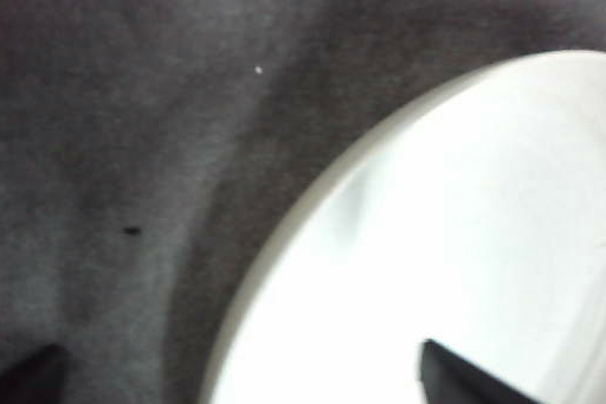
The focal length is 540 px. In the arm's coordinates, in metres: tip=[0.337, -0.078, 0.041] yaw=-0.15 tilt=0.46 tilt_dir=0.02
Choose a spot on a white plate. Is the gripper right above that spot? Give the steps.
White plate: at (459, 228)
Spot straight below the gripper: (225, 334)
Error right in the image ≈ 0.078 m
Error up in the image ≈ 0.017 m
Image right, in the arm's axes = (cos(yaw), sin(yaw)) = (cos(-0.15), sin(-0.15)) = (0.989, -0.149)
Image up, in the arm's axes = (-sin(yaw), cos(yaw)) = (0.149, 0.989)
Move = error right × image right + error up × image up = 0.078 × (0.989, -0.149) + 0.017 × (0.149, 0.989) = (0.080, 0.005) m
Goal = tip + move = (0.337, -0.078) + (0.080, 0.005) = (0.417, -0.073) m
Distance to move = √(0.080² + 0.005²) = 0.080 m
Lined up (within 0.02 m)? 0.080 ≥ 0.02, so no
